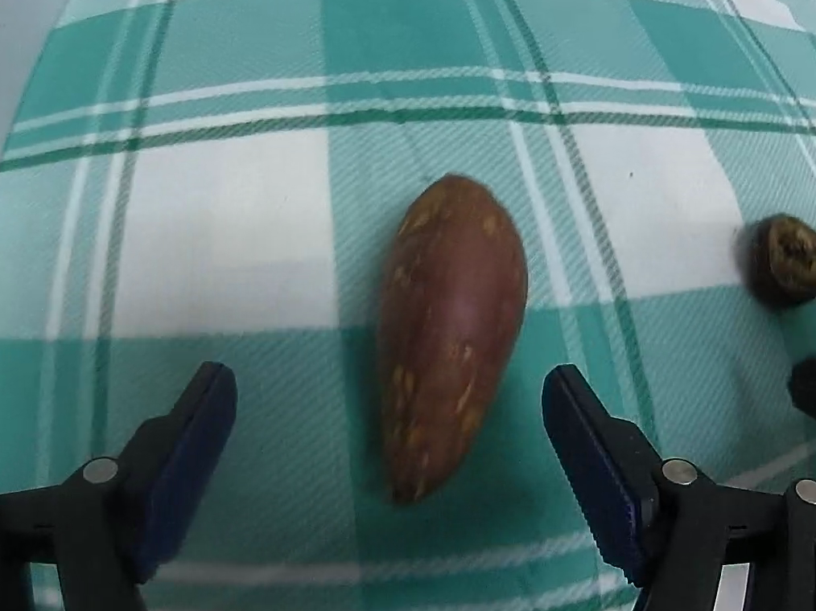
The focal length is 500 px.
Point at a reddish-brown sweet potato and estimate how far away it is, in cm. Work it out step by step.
Pixel: (453, 301)
Edge pixels: (378, 332), (512, 348)
Apparent span = √((512 − 378)² + (348 − 332)²) = 135 px
Actual span ≈ 3.4 cm
Distance from the camera = focal length × actual span ÷ apparent span = 500 × 3.4 ÷ 135 = 12.6 cm
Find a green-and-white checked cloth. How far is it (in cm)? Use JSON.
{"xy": [292, 35], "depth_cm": 20.6}
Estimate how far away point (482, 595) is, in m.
0.11
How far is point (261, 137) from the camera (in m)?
0.18
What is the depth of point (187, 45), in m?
0.20
